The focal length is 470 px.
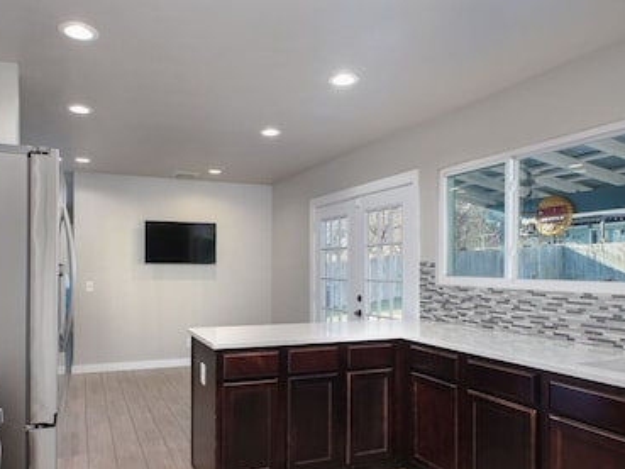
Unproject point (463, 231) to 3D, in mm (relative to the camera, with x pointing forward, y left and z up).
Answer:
(3682, -1118, 20)

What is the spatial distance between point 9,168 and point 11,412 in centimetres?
102

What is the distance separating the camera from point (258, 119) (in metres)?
3.83

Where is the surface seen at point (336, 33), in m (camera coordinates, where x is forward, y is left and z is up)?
(2.46, -0.11, 1.02)

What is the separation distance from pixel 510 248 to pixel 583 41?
1287mm

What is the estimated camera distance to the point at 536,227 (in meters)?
3.19

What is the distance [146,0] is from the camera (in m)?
2.10

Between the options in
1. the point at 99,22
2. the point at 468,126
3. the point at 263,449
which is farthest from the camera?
the point at 468,126

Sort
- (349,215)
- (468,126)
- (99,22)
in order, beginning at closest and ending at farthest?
(99,22) < (468,126) < (349,215)

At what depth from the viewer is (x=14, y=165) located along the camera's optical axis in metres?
1.92

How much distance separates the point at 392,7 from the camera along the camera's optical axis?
2245mm

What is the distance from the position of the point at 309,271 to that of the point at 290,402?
3.04m

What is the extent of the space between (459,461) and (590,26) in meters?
2.35

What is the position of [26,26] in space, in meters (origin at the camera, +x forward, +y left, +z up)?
(2.26, 1.42, 1.03)

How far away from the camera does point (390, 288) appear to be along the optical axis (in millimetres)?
4343

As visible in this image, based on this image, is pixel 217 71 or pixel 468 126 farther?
pixel 468 126

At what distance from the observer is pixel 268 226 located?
22.5ft

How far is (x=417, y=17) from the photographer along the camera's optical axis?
7.68 ft

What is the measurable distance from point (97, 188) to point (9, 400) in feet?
14.4

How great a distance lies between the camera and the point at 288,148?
4.81 m

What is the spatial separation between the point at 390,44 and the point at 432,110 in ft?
4.00

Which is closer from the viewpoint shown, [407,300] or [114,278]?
[407,300]

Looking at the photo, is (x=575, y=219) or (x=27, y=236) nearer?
(x=27, y=236)
